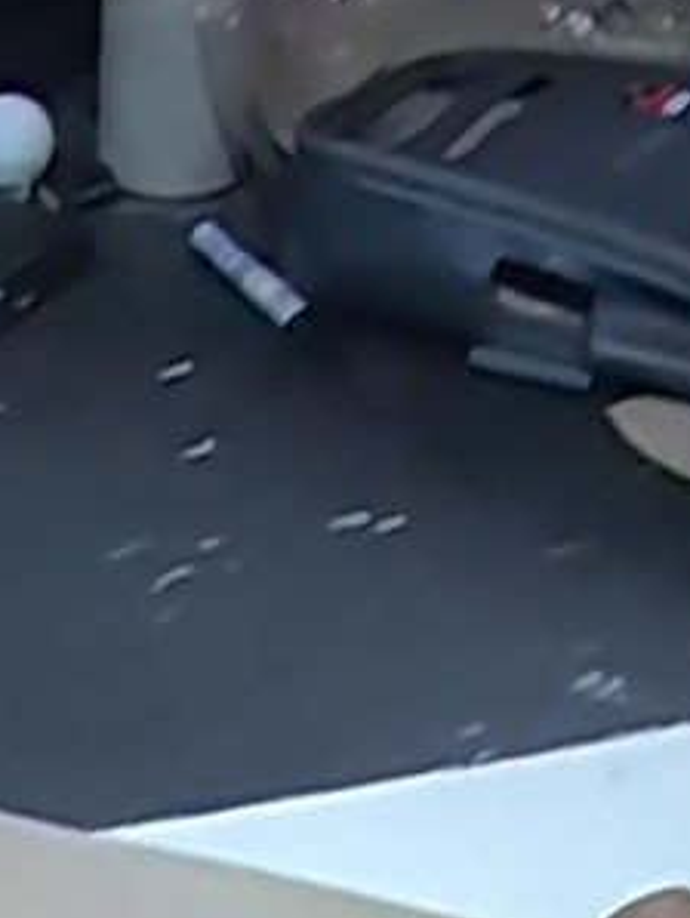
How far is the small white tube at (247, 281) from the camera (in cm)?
85.4
